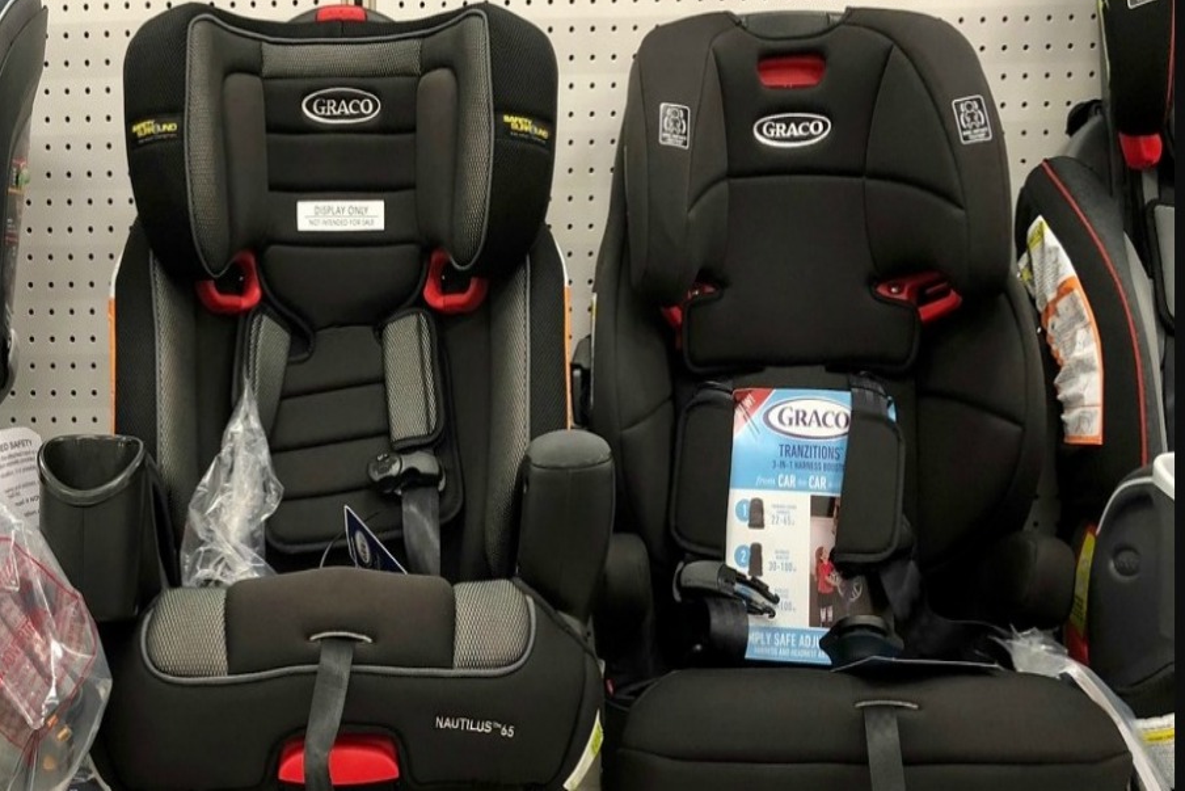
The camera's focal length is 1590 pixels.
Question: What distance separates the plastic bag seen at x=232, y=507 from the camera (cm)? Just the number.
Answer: 160.9

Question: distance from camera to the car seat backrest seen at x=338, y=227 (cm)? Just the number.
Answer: 166.7

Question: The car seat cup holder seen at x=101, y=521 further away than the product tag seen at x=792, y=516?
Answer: No

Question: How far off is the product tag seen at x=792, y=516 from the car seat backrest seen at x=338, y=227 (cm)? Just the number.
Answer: 57.5

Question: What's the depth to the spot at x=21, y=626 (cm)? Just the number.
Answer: 131.5

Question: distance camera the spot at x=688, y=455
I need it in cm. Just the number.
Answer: 171.7

